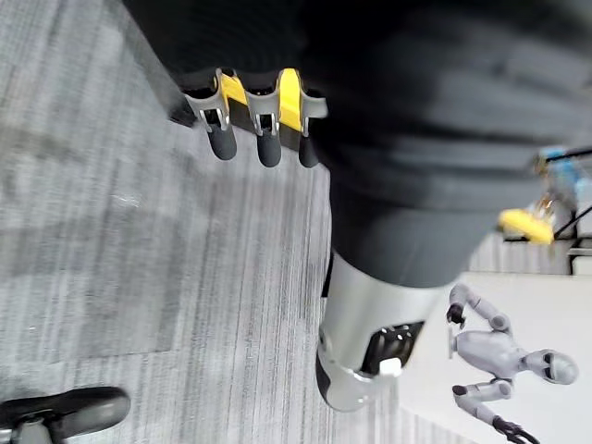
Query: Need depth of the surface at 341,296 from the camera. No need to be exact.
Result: 3 in.
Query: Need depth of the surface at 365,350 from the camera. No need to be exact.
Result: 3 in.
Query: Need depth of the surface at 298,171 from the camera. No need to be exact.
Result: 29 in.
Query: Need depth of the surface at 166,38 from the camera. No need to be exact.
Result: 2 in.
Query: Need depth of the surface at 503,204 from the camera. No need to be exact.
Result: 2 in.
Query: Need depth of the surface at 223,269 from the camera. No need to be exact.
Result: 24 in.
